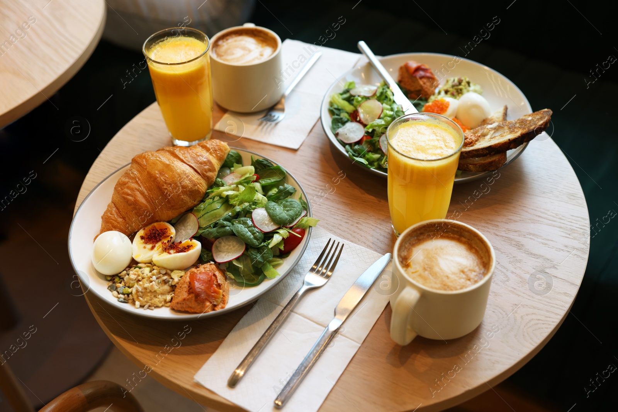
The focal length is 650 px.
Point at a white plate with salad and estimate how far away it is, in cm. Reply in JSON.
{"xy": [206, 223], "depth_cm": 70.0}
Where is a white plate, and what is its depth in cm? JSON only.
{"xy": [98, 281], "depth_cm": 64.6}
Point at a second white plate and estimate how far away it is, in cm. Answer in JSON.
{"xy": [442, 72], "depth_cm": 90.4}
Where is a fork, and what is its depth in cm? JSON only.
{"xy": [309, 283], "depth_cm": 65.7}
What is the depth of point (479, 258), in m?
0.59
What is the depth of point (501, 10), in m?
1.16
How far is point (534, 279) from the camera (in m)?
0.66
